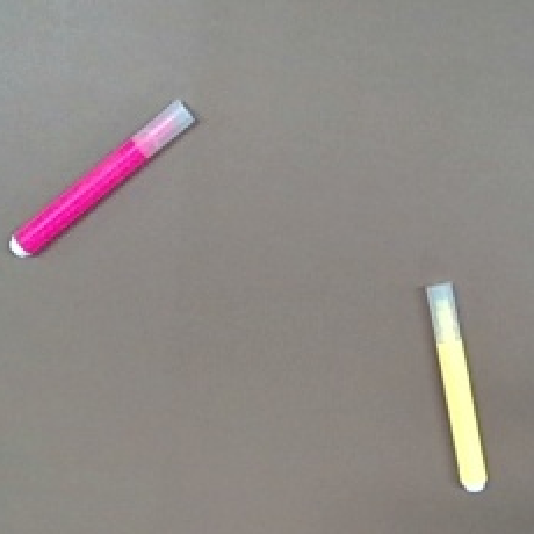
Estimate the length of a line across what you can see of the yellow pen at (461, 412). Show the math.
Actual size ≈ 13.4 cm
Opposite edges: (438, 283), (475, 491)
Apparent size = sqrt((475 - 438)^2 + (491 - 283)^2) = 211 px
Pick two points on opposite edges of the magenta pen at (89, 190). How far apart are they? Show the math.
Actual size ≈ 13.5 cm
Opposite edges: (14, 253), (188, 107)
Apparent size = sqrt((188 - 14)^2 + (253 - 107)^2) = 227 px
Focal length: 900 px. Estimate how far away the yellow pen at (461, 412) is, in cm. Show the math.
Depth = focal length * actual size / apparent size = 900 * 13.4 / 211 = 57.2 cm
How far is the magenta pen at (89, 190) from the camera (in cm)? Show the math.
Depth = focal length * actual size / apparent size = 900 * 13.5 / 227 = 53.5 cm
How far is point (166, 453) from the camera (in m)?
0.572
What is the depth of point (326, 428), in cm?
56.6
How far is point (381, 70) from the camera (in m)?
0.520
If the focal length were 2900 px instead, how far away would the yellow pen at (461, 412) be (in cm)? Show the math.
Depth = focal length * actual size / apparent size = 2900 * 13.4 / 211 = 184.2 cm
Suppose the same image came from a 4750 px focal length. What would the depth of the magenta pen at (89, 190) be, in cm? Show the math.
Depth = focal length * actual size / apparent size = 4750 * 13.5 / 227 = 282.5 cm
